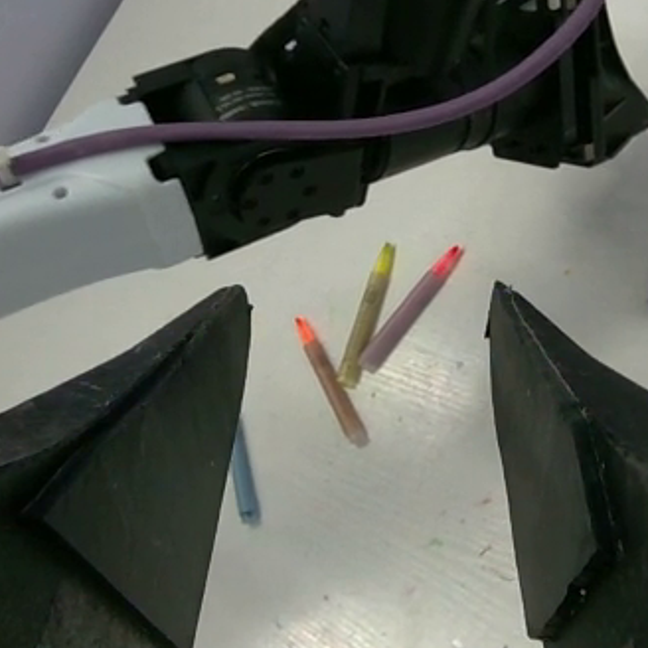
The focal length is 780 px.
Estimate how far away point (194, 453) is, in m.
0.112
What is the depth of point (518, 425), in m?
0.114
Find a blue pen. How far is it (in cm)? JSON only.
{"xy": [243, 481], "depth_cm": 53.4}
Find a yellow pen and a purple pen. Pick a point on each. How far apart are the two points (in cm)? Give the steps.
Yellow pen: pixel (380, 279), depth ≈ 55.8 cm
Purple pen: pixel (423, 293), depth ≈ 53.8 cm
Difference across the image ≈ 3.1 cm
Depth difference = 55.8 - 53.8 = 2.0 cm
Total distance = √(difference across the image² + depth difference²) = √(3.1² + 2.0²) = 3.7 cm
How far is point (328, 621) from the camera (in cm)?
47.0
